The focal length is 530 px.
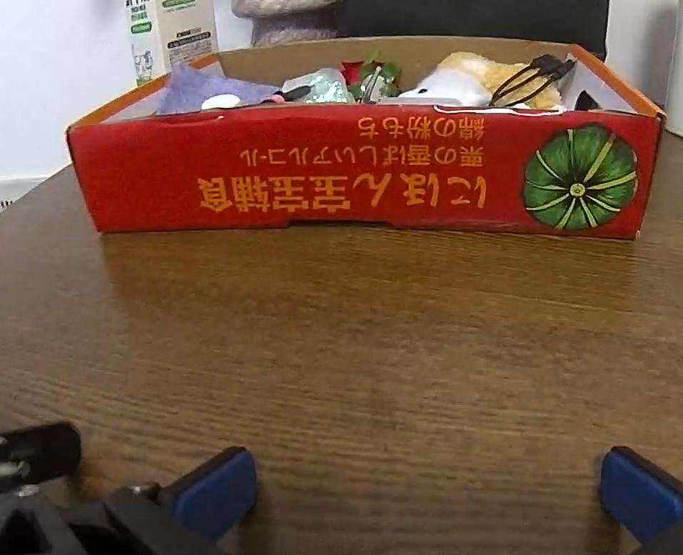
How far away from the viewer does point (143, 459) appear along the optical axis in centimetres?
16.6

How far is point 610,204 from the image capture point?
0.779 feet

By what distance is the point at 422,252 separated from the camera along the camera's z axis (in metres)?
0.256

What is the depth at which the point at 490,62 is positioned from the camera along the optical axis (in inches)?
14.84

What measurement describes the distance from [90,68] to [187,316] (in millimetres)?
756

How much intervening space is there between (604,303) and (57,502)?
0.758 feet

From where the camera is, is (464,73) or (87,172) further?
(464,73)

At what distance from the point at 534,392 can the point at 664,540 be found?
0.374ft

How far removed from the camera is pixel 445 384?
18.1 cm

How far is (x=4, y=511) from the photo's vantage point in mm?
72

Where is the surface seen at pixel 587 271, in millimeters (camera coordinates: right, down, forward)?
(115, -4, 231)

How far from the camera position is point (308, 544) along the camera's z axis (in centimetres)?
13.5

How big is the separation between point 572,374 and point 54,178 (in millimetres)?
462

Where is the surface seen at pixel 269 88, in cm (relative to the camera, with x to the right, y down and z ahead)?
(-6.2, -15.4, 41.3)

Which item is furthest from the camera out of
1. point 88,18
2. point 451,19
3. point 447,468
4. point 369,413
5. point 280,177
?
point 88,18

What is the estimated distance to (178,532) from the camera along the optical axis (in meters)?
0.072

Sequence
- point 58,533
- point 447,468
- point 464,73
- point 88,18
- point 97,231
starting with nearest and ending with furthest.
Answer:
point 58,533, point 447,468, point 97,231, point 464,73, point 88,18

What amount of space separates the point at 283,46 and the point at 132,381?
0.349m

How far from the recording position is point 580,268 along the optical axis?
0.765 ft

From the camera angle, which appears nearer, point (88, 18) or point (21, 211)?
point (21, 211)

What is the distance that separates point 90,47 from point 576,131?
32.34 inches

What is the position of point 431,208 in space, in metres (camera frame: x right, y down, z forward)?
(0.044, -0.035, 0.262)

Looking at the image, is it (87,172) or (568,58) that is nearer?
(87,172)
